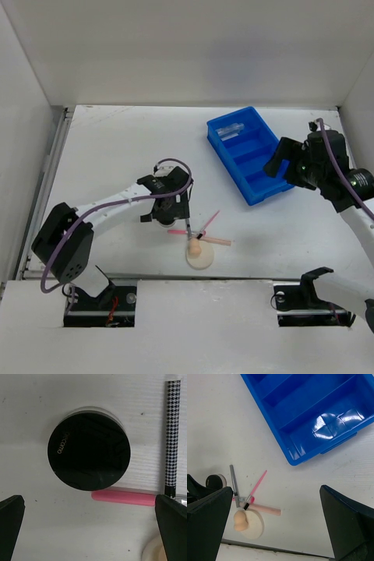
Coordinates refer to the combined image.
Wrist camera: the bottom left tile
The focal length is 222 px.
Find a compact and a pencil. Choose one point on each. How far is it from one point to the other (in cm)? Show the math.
Compact: at (89, 451), depth ≈ 16.4 cm
Pencil: at (172, 437), depth ≈ 17.7 cm
Gap across the image ≈ 6.7 cm
Depth gap = 17.7 - 16.4 = 1.3 cm
Total distance = √(gap across the image² + depth gap²) = √(6.7² + 1.3²) = 6.8 cm
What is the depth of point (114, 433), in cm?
15.9
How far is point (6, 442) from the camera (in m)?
0.190
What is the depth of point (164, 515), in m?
0.131
